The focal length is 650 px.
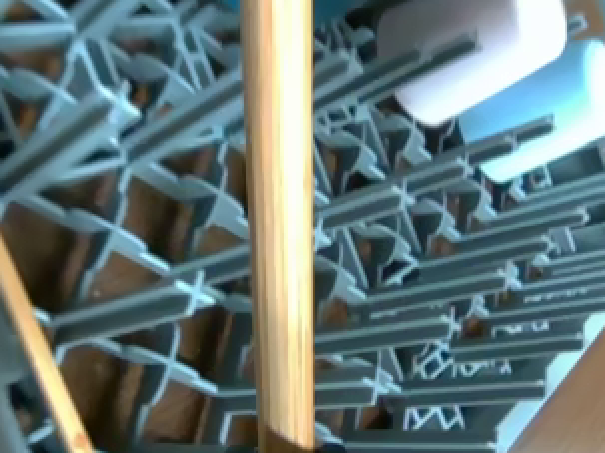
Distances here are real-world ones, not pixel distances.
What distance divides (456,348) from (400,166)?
11.5cm

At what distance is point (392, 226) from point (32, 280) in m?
0.196

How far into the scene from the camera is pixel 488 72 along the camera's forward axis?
0.356 meters

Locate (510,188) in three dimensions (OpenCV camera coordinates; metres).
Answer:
(0.148, -0.027, 0.466)

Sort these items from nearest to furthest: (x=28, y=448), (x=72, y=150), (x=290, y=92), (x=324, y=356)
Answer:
(x=290, y=92) < (x=28, y=448) < (x=72, y=150) < (x=324, y=356)

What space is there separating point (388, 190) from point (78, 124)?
180 mm

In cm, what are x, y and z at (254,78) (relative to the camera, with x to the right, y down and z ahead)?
(-0.5, -1.5, 6.6)

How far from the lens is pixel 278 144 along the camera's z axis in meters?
0.068

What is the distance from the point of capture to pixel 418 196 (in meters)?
0.392

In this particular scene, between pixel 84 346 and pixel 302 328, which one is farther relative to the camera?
pixel 84 346

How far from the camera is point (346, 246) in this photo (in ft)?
1.112

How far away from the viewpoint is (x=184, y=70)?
29.3 centimetres

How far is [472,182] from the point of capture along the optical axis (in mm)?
422

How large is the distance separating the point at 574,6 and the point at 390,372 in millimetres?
312

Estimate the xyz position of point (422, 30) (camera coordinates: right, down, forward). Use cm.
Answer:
(6.6, -10.8, 36.6)

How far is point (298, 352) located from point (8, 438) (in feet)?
0.273

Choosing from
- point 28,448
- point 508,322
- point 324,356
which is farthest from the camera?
point 508,322

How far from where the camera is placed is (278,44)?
2.54 inches

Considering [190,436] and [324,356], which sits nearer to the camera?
[190,436]

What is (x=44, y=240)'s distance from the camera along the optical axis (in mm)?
239

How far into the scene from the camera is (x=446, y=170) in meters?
0.342

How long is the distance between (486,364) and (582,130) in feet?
0.502

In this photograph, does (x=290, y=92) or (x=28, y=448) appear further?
(x=28, y=448)
